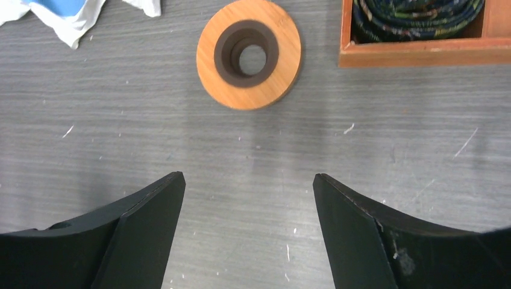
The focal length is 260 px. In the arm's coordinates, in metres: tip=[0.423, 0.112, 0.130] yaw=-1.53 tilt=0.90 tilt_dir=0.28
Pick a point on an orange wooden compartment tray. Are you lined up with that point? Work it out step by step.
Orange wooden compartment tray: pixel (483, 47)
Spot straight below the gripper: (281, 164)
Gap right in the picture ≈ 0.141 m
Gap up in the picture ≈ 0.082 m
Picture right, in the arm's axes = (cos(yaw), sin(yaw)) = (cos(-1.53), sin(-1.53)) = (0.041, -0.999)
Picture up, in the arm's axes = (-sin(yaw), cos(yaw)) = (0.999, 0.041)
Move = gap right * picture right + gap up * picture up = 0.141 * (0.041, -0.999) + 0.082 * (0.999, 0.041) = (0.088, -0.137) m
Target = tip + move = (0.423, 0.112) + (0.088, -0.137) = (0.511, -0.025) m
Distance to move = sqrt(0.088^2 + (-0.137)^2) = 0.163 m
Lined up (within 0.02 m)? 0.163 >= 0.02, so no
